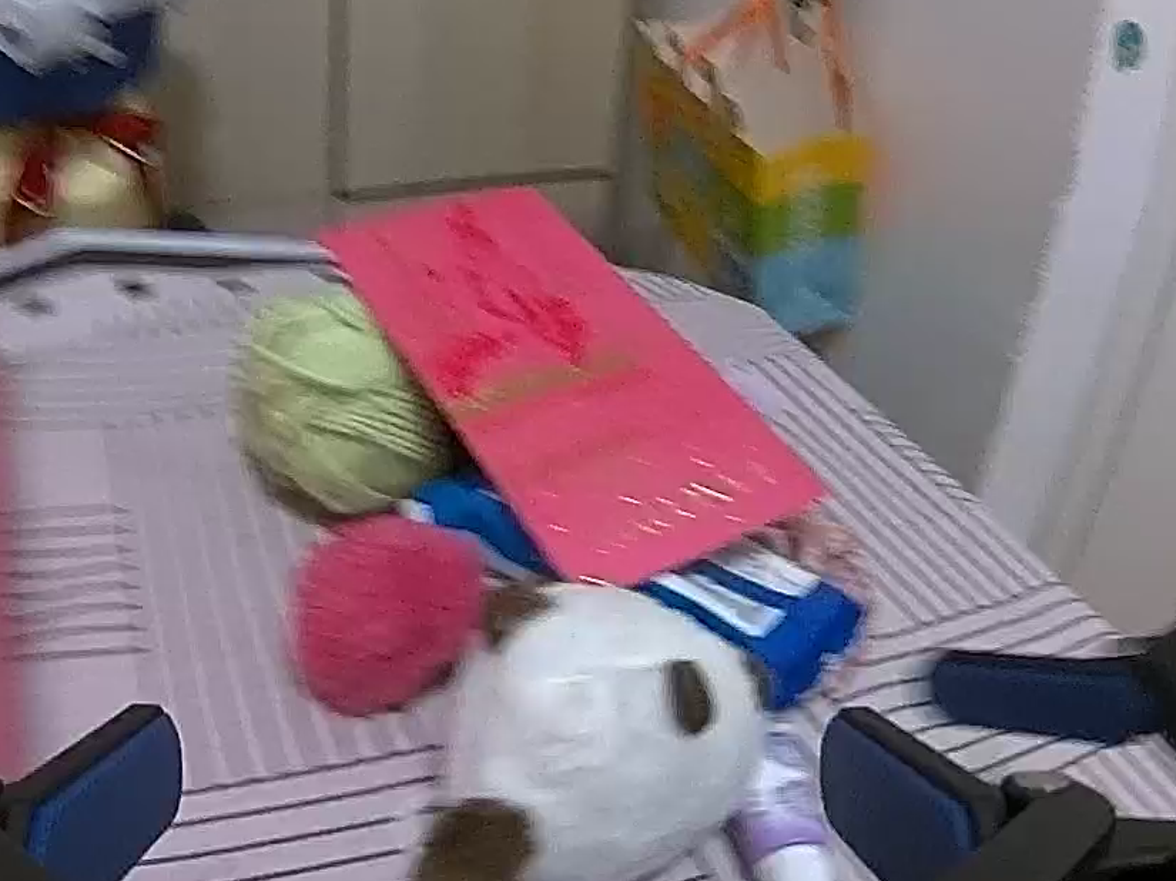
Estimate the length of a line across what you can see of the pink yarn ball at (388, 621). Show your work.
Physical size ≈ 5.6 cm
Edges: (377, 715), (401, 517)
Size in pixels = √((401 − 377)² + (715 − 517)²) = 199 px
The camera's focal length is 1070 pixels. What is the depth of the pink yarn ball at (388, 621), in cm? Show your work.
Depth = focal length × physical size ÷ size in pixels = 1070 × 5.6 ÷ 199 = 30.1 cm
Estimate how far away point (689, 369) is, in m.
0.333
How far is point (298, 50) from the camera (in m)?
1.021
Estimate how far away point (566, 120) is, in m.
1.193
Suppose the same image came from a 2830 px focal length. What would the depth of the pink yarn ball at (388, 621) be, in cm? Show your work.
Depth = focal length × physical size ÷ size in pixels = 2830 × 5.6 ÷ 199 = 79.6 cm
